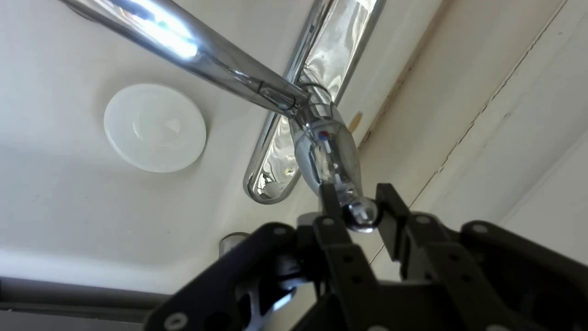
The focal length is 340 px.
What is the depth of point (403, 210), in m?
0.137
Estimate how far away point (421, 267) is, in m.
0.107
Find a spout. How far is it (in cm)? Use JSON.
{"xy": [197, 53], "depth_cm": 18.4}
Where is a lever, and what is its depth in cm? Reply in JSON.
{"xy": [327, 151], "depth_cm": 23.4}
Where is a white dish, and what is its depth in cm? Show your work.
Location: (155, 127)
Edges: (103, 122), (206, 133)
Size in the image = sqrt((206 - 103)**2 + (133 - 122)**2) = 104 px
True size ~ 13.9 cm
Depth = focal length * true size / size in the image = 340 * 13.9 / 104 = 45.4 cm
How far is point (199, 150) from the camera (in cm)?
49.8
